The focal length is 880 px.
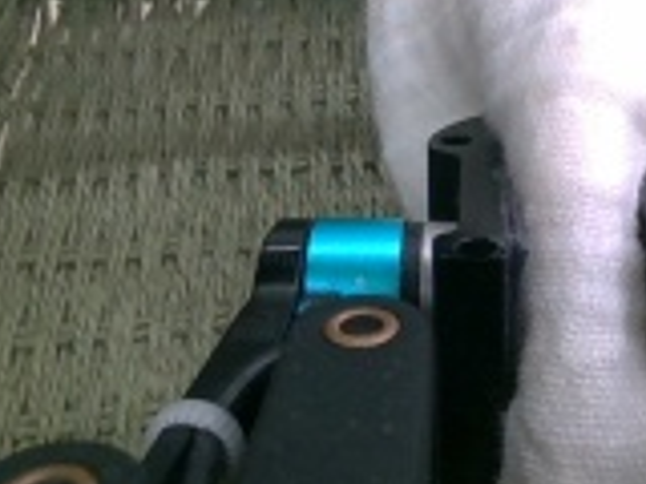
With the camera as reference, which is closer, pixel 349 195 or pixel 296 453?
pixel 296 453

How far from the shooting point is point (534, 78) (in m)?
0.093

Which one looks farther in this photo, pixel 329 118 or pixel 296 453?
pixel 329 118

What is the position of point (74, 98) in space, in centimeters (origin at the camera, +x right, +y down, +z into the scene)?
(-7.8, -4.7, 29.4)

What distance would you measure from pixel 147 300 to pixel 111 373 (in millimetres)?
22

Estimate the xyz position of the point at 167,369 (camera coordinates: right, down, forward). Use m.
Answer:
(-0.038, 0.032, 0.237)

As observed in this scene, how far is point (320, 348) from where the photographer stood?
0.225ft

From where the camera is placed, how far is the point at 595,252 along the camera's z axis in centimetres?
8.6

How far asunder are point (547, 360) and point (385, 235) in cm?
2.0

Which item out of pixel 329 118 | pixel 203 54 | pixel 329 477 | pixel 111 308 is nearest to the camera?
pixel 329 477

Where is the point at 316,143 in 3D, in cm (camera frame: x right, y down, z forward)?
(-0.1, -3.1, 27.3)

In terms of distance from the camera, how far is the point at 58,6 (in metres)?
0.320

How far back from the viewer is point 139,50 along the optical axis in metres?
0.303

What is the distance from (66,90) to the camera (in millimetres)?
296

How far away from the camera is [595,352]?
8.3cm

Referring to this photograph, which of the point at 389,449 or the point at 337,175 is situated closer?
the point at 389,449

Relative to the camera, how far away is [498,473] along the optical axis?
0.085m

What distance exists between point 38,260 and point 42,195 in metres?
0.023

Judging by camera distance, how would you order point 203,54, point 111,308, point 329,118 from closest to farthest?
1. point 111,308
2. point 329,118
3. point 203,54

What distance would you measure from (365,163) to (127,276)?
0.244ft

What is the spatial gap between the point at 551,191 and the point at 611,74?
0.049 ft

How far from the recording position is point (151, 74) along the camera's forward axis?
296mm

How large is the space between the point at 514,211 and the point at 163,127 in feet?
0.675
